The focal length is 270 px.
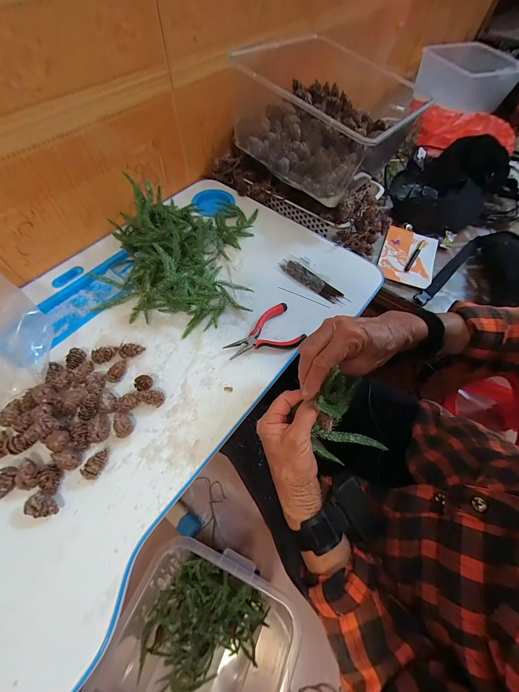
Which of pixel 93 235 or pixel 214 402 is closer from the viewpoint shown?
pixel 214 402

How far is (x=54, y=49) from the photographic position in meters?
0.350

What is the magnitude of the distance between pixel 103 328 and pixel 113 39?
0.418m

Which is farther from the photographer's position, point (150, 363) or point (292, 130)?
point (292, 130)

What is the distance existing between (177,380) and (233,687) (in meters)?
0.882

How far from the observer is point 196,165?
65.8cm

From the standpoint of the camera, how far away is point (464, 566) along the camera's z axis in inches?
9.59

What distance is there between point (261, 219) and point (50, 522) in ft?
1.944

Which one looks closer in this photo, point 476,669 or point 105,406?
point 476,669

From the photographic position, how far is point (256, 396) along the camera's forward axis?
400mm

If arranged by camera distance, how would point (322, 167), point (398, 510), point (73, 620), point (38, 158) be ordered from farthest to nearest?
1. point (322, 167)
2. point (38, 158)
3. point (398, 510)
4. point (73, 620)

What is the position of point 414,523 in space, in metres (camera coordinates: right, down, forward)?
(0.182, 0.208, 0.320)

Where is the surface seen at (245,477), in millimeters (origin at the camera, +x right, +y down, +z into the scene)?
(-24, 227, 473)

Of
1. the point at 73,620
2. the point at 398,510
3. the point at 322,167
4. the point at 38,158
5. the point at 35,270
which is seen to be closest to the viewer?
the point at 73,620

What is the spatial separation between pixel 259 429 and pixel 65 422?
0.845 feet

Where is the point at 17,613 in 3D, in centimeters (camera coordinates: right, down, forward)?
(-24.3, 26.8, 27.5)

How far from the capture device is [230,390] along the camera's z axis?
15.80 inches

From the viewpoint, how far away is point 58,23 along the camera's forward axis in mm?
342

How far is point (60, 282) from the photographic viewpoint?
48.3 centimetres

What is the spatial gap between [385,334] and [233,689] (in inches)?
39.31

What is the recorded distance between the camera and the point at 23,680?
0.251 metres

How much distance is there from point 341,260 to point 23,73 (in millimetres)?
517

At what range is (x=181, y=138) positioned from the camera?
23.00 inches
